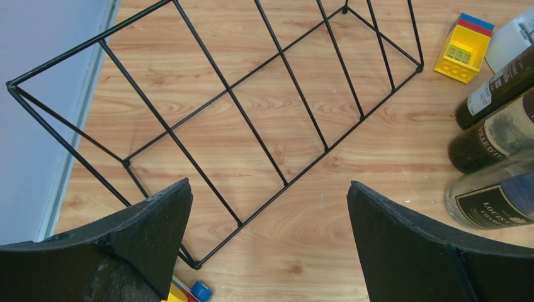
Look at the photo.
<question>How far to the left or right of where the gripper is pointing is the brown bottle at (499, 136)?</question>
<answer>Right 288 mm.</answer>
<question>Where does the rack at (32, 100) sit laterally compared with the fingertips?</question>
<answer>Left 224 mm.</answer>
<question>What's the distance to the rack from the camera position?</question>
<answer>252 mm.</answer>
